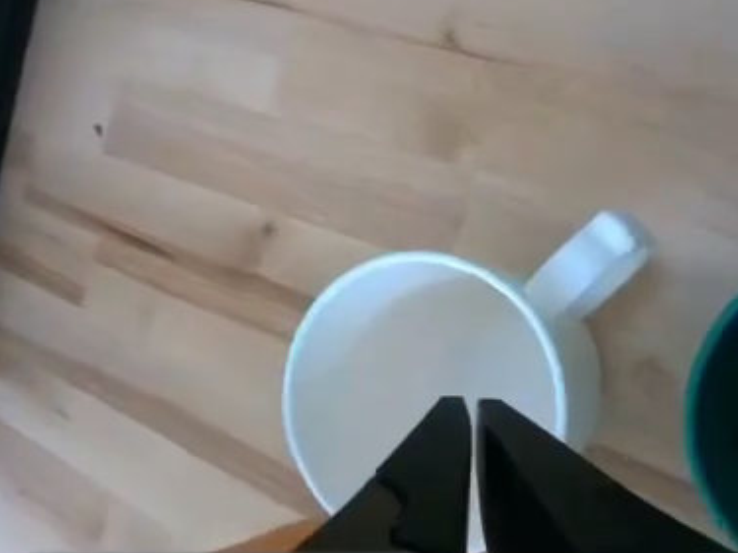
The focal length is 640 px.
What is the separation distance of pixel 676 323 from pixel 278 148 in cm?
19.4

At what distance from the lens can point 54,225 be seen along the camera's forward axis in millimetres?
384

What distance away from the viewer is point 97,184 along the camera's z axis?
36.9 cm

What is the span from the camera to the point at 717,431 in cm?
16.1

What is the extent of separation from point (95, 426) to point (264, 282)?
0.460ft

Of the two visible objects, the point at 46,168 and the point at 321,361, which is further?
the point at 46,168

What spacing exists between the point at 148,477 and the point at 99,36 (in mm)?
245

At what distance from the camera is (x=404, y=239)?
0.278 metres

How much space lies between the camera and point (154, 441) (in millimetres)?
341

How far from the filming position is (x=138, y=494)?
1.130ft

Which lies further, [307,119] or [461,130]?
[307,119]

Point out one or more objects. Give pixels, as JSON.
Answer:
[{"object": "white mug", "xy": [428, 378]}]

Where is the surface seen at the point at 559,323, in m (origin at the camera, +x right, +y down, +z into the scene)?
(0.054, 0.013, 0.176)

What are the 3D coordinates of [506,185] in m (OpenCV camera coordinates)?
(0.056, -0.036, 0.257)

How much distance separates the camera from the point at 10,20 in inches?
15.49

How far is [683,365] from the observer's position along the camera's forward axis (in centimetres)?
22.2

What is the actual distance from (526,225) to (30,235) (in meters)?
0.299

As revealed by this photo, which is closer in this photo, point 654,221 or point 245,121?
point 654,221
